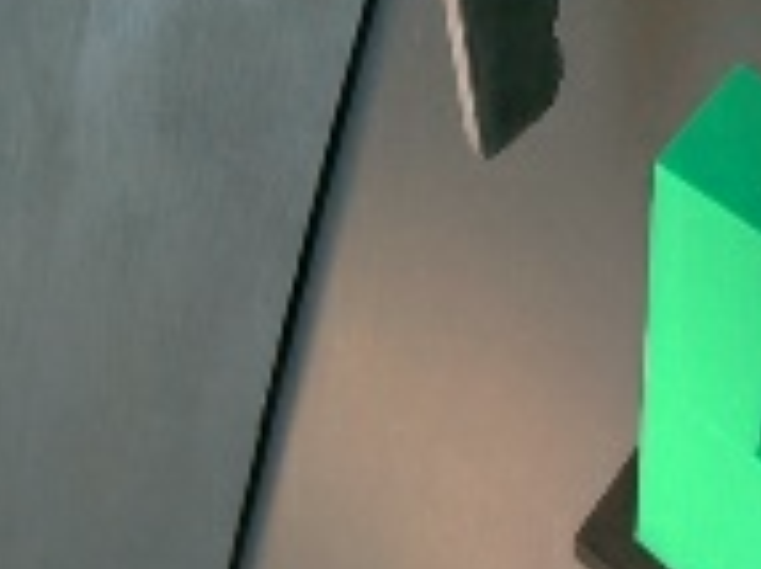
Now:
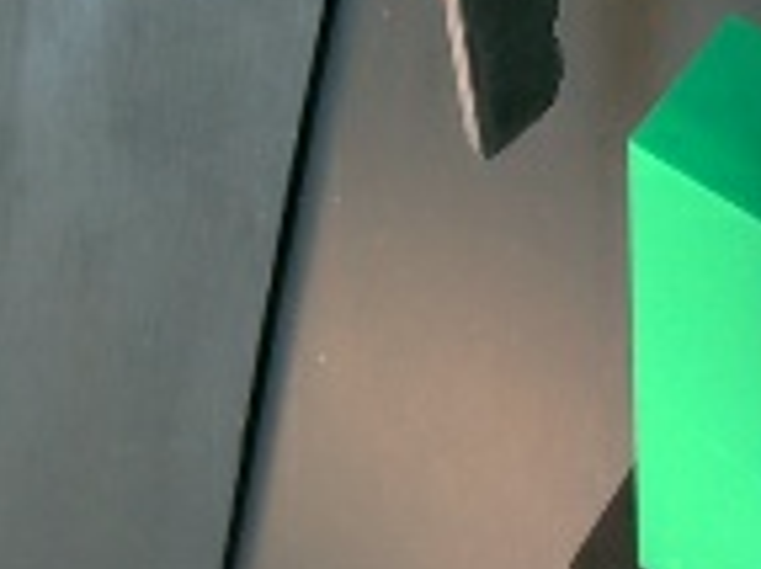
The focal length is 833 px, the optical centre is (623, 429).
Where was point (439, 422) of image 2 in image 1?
[450, 410]
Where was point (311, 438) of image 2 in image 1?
[327, 421]
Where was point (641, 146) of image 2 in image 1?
[664, 167]
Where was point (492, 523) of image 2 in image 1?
[497, 505]
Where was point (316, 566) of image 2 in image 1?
[326, 541]
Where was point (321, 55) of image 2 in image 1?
[353, 69]
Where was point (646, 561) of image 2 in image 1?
[643, 534]
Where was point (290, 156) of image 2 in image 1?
[320, 159]
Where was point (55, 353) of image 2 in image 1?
[92, 326]
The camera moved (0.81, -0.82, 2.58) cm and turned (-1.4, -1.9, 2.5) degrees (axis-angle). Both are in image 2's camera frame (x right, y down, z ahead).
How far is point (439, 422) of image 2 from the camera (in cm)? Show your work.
Same point in image 1: (450, 410)
Lens distortion: small
Corrected for the turn = (450, 410) rotated by (1.4, 1.9, -2.5) degrees = (477, 397)
Parallax in x = 477 - 439 = 38 px
Pixels from centre = 477 - 623 = -146 px
Depth = (focal length * move right - pixels from centre * move ahead) / parallax = (833 * 0.81 - (-146) * 2.58) / 38 = (674.73 - (-376.68)) / 38 = 1051.41 / 38 = 27.7 cm
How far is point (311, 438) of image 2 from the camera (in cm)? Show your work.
Same point in image 1: (327, 421)
Lens distortion: small
Corrected for the turn = (327, 421) rotated by (1.4, 1.9, -2.5) degrees = (357, 413)
Parallax in x = 357 - 311 = 46 px
Pixels from centre = 357 - 623 = -266 px
Depth = (focal length * move right - pixels from centre * move ahead) / parallax = (833 * 0.81 - (-266) * 2.58) / 46 = (674.73 - (-686.28)) / 46 = 1361.01 / 46 = 29.6 cm
